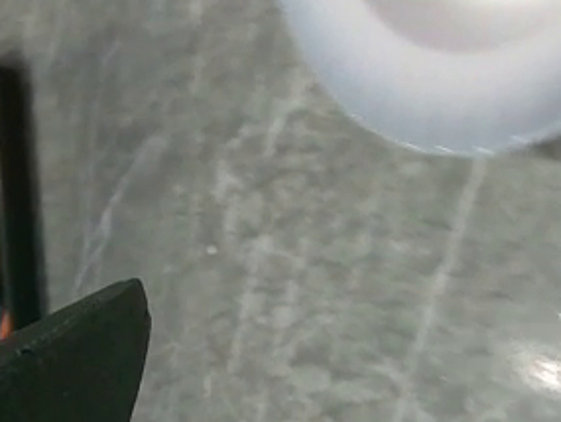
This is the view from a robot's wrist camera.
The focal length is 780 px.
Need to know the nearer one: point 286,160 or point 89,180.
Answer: Point 286,160 is the nearer one.
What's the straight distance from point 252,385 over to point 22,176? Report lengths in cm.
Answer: roughly 29.6 centimeters
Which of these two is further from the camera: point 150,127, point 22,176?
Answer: Farther: point 22,176
